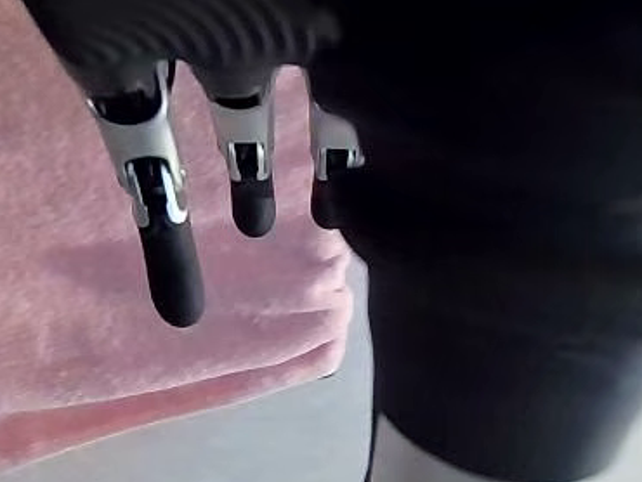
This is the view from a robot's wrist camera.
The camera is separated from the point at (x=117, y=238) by 252mm.
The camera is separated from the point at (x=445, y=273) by 63mm.
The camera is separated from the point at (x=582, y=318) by 61mm.
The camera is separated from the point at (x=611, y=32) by 49mm.
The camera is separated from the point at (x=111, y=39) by 81mm.
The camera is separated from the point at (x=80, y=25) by 79mm.
